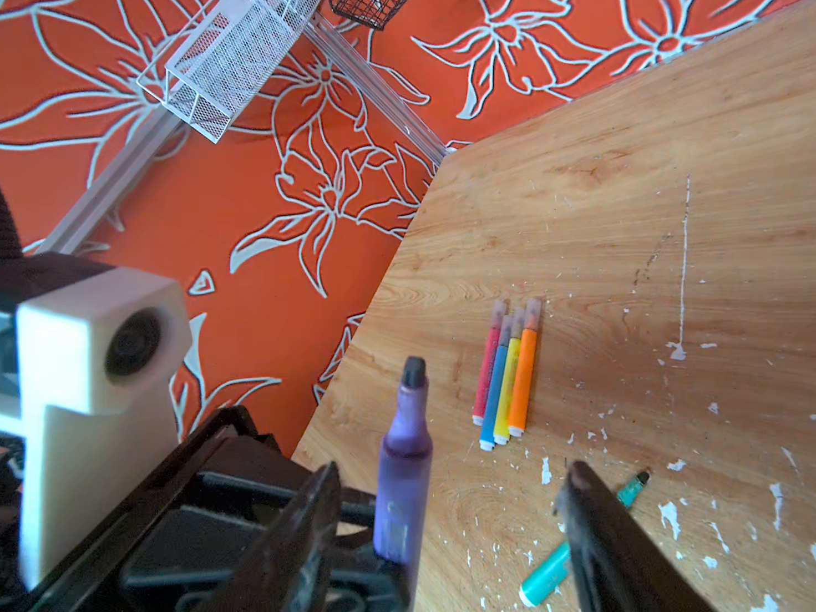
A lid slides in horizontally and hides the purple pen at (403,466) only after hiding the green pen at (547,571). From which side of the image does it enter: left or right? Answer in JSON. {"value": "right"}
If a crop box centered on the purple pen at (403,466) were slid until it was centered on the green pen at (547,571), would it slide left or right? Answer in JSON. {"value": "right"}
To touch the purple pen at (403,466), would the camera have to travel farther than the green pen at (547,571) is from it? Answer in JSON. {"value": "no"}
Sorting items by how far they are from the camera, farthest first, does the green pen at (547,571) come after the purple pen at (403,466)? Answer in JSON. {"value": "no"}
